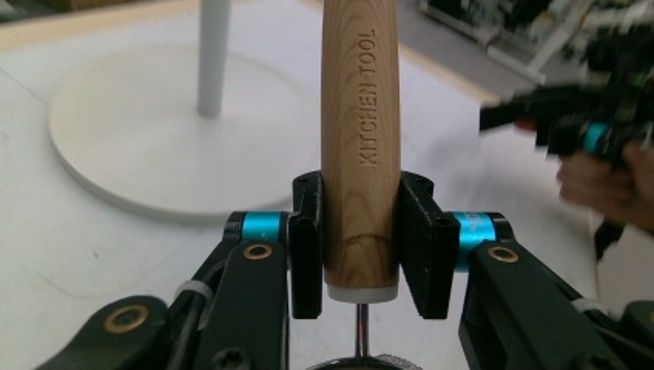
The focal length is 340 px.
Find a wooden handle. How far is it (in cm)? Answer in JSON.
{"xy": [360, 134], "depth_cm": 8.3}
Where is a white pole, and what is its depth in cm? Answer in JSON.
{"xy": [215, 82], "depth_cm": 24.8}
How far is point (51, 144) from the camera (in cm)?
22.2
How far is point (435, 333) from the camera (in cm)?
21.4
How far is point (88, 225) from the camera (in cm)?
19.3
